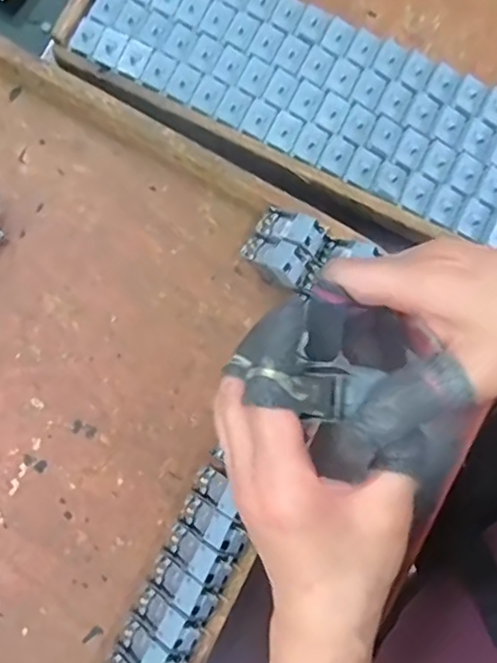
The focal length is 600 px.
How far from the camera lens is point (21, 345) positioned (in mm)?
456

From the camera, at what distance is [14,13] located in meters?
0.528

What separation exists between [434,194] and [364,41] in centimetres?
14.1

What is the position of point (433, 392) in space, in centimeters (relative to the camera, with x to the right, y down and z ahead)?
(7.9, 2.6, 26.1)

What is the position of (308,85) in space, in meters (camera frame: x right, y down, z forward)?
(0.049, -0.201, 0.490)

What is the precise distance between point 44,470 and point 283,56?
383mm

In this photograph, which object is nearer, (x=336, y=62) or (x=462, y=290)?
(x=462, y=290)

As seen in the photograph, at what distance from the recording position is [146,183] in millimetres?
477

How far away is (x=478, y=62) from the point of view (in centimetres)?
52.5

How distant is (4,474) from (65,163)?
0.247m

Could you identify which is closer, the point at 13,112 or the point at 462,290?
the point at 462,290

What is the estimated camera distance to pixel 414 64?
49.0 cm

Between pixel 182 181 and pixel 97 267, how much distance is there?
0.319 feet

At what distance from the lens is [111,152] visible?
473 mm

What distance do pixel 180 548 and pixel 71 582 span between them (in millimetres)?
93

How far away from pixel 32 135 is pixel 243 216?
0.180 meters

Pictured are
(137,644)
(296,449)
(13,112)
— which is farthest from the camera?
(13,112)

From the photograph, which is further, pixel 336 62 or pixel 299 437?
pixel 336 62

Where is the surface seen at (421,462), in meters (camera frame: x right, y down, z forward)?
(0.136, 0.104, 0.479)

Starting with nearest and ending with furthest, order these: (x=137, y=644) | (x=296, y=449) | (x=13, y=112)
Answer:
(x=296, y=449) → (x=137, y=644) → (x=13, y=112)

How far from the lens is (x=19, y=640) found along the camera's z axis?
0.432 metres

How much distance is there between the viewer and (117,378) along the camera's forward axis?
46.4 cm

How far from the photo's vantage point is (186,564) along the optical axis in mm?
415
